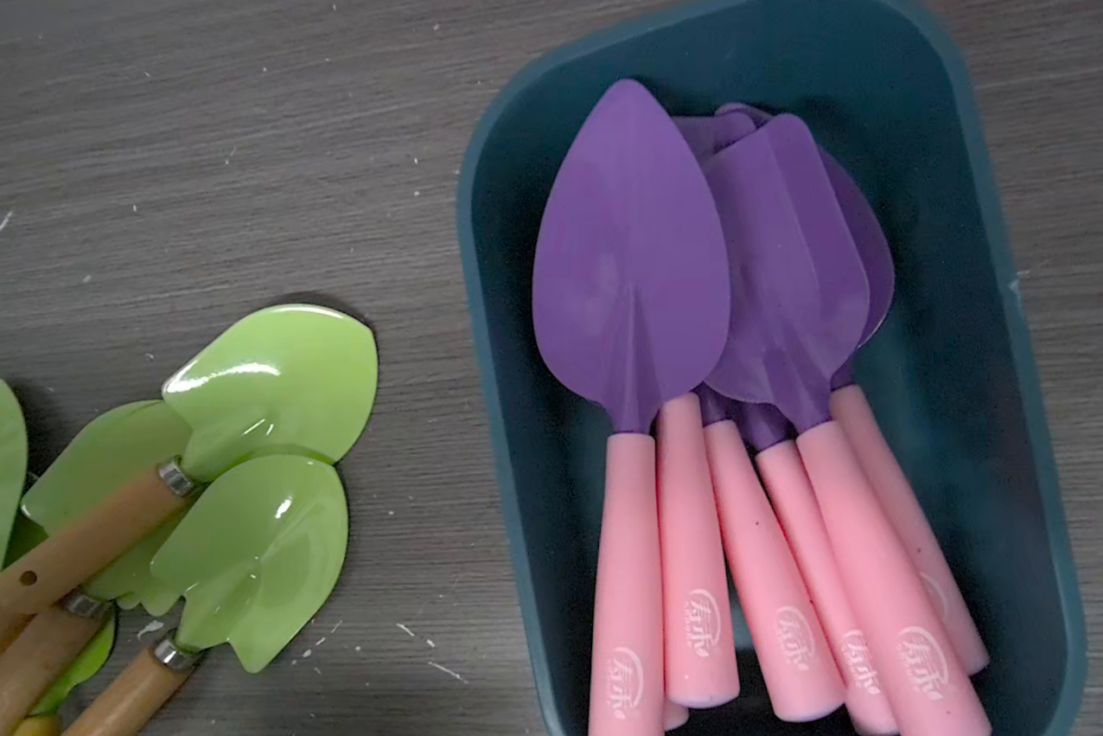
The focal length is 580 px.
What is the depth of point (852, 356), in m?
0.218
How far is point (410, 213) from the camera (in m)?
0.268
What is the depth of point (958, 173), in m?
0.175
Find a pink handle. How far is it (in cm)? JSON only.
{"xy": [853, 415], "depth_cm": 21.4}
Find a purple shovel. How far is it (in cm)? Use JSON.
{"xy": [628, 257], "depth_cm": 21.1}
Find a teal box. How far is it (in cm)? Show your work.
Pixel: (819, 44)
Opposite edges: (496, 469), (1035, 366)
Size in pixels = √((1035 - 496)² + (469 - 366)²) = 549 px
Physical size ≈ 16.5 cm
Depth = focal length · physical size / size in pixels = 580 · 16.5 / 549 = 17.4 cm
